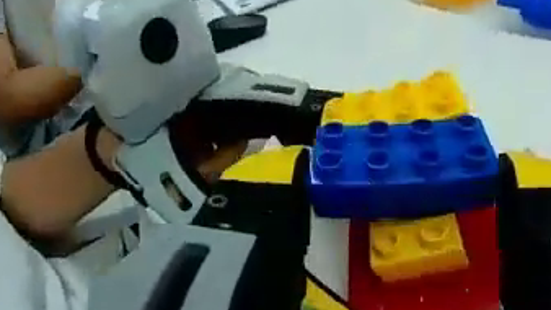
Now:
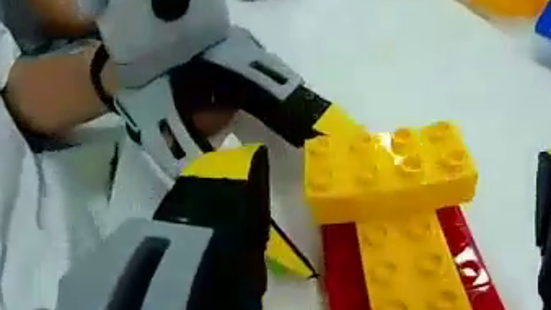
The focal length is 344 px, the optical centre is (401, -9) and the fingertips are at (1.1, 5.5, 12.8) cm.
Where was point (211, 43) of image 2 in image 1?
[205, 83]
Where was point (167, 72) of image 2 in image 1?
[165, 124]
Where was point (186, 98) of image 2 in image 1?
[186, 153]
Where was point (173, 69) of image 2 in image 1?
[171, 119]
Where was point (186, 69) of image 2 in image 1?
[184, 117]
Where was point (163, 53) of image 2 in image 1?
[160, 99]
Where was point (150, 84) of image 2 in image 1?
[150, 138]
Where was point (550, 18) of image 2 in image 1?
out of view
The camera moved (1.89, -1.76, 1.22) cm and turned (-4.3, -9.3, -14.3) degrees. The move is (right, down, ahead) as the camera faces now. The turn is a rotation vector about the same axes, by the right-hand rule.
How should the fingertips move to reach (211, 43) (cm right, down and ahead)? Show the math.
In image 1: (205, 83)
Lens distortion: too large to triangulate
Estimated depth ~ 17.4 cm
Right of the camera ~ -11.0 cm
Down from the camera ~ 3.0 cm
From the fingertips = (right, down, depth) - fingertips = (-11.0, 3.0, 17.4) - (1.1, 5.5, 12.8) = (-12.1, -2.5, 4.6) cm
Would closing now pinch that exact spot? no
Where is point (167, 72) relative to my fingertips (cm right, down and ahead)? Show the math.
In image 1: (165, 124)
Lens distortion: large, but it has little effect on this depth
With the camera's turn undone = (165, 124) rotated by (4.3, 9.3, 14.3) degrees = (224, 36)
Shift in x = 224 - 167 = 57 px
Pixels from centre = 224 - 401 = -177 px
Depth = (focal length * move right - pixels from centre * move ahead) / shift = (344 * 1.89 - (-177) * 1.22) / 57 = (650.16 - (-215.94)) / 57 = 866.1 / 57 = 15.2 cm
Right of the camera ~ -12.8 cm
Down from the camera ~ 4.4 cm
From the fingertips = (right, down, depth) - fingertips = (-12.8, 4.4, 15.2) - (1.1, 5.5, 12.8) = (-13.9, -1.1, 2.4) cm
Would closing now pinch that exact spot? no
